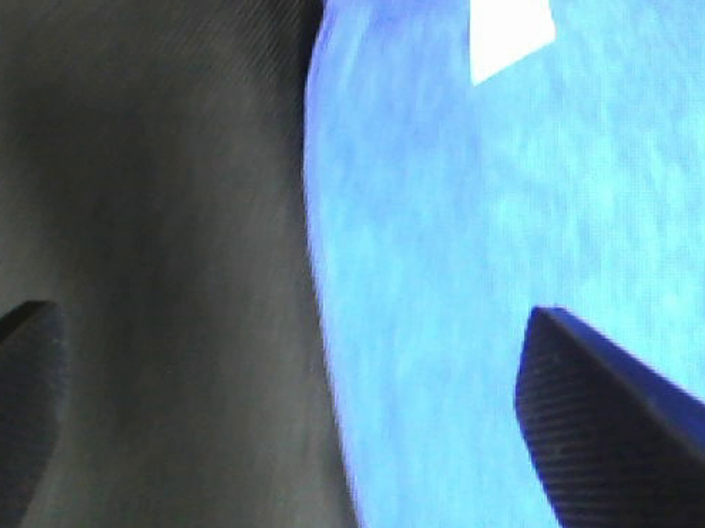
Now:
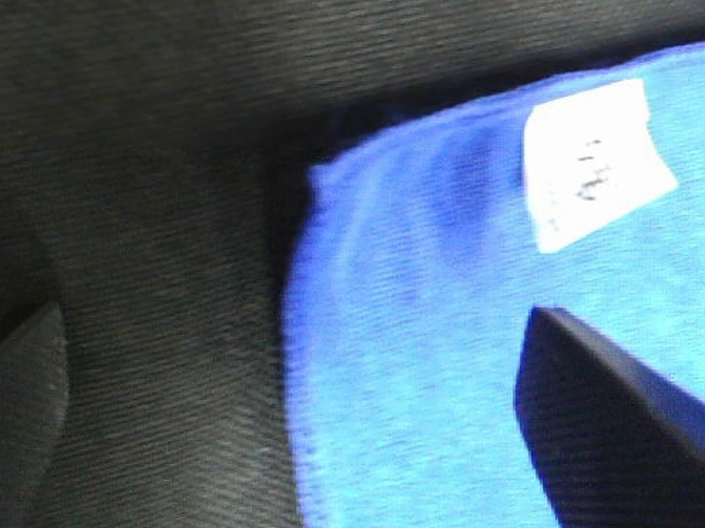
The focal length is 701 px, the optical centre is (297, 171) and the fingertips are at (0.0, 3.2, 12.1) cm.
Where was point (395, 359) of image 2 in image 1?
[378, 151]
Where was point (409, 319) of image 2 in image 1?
[387, 123]
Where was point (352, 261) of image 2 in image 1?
[353, 75]
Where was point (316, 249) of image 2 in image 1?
[329, 56]
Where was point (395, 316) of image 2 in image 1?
[378, 120]
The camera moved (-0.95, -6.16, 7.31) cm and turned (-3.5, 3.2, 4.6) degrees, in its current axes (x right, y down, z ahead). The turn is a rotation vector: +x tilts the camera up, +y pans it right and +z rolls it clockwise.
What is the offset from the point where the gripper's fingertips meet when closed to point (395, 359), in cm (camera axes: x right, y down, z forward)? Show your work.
Match in image 1: (378, 151)
Lens distortion: small
With the camera's turn undone = (378, 151) rotated by (3.5, -3.2, -4.6) degrees = (335, 103)
Disparity in y = 103 - 359 = -256 px
Pixels from centre = 103 - 171 = -68 px
Depth = (focal length · move down - pixels from centre · move ahead) / disparity = (701 · (-6.16) - (-68) · 7.31) / (-256) = (-4318.16 - (-497.08)) / (-256) = -3821.08 / (-256) = 14.9 cm
Right of the camera = (x - centre x) · depth / focal length = (395 - 297) · 14.9 / 701 = 2.1 cm
Down from the camera = (y - centre y) · depth / focal length = (359 - 171) · 14.9 / 701 = 4.0 cm
From the fingertips = (right, down, depth) - fingertips = (2.1, 4.0, 14.9) - (0.0, 3.2, 12.1) = (2.1, 0.8, 2.8) cm
Would the fingertips close on that exact spot? no
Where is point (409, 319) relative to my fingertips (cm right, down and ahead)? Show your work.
Match in image 1: (387, 123)
Lens distortion: small
With the camera's turn undone = (387, 123) rotated by (3.5, -3.2, -4.6) degrees = (342, 75)
Disparity in y = 75 - 319 = -244 px
Pixels from centre = 75 - 171 = -96 px
Depth = (focal length · move down - pixels from centre · move ahead) / disparity = (701 · (-6.16) - (-96) · 7.31) / (-244) = (-4318.16 - (-701.76)) / (-244) = -3616.4 / (-244) = 14.8 cm
Right of the camera = (x - centre x) · depth / focal length = (409 - 297) · 14.8 / 701 = 2.4 cm
Down from the camera = (y - centre y) · depth / focal length = (319 - 171) · 14.8 / 701 = 3.1 cm
From the fingertips = (right, down, depth) - fingertips = (2.4, 3.1, 14.8) - (0.0, 3.2, 12.1) = (2.4, -0.1, 2.7) cm
Would the fingertips close on that exact spot? no
